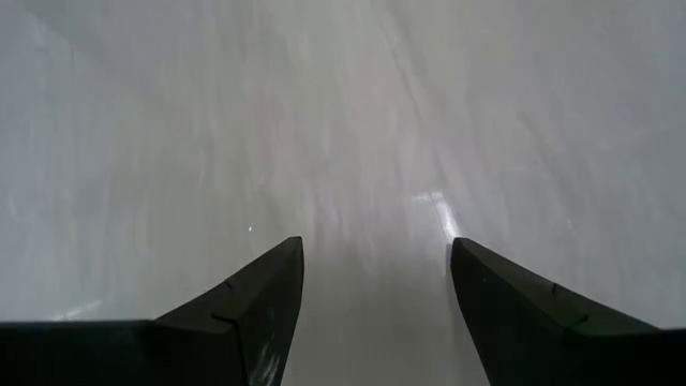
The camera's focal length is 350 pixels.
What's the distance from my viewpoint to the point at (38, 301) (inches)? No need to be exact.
Maybe 5 in.
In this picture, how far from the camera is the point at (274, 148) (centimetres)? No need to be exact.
I'd say 13 cm.
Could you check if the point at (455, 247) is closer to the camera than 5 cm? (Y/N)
N
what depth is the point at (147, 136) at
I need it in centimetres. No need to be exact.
Its depth is about 14 cm.
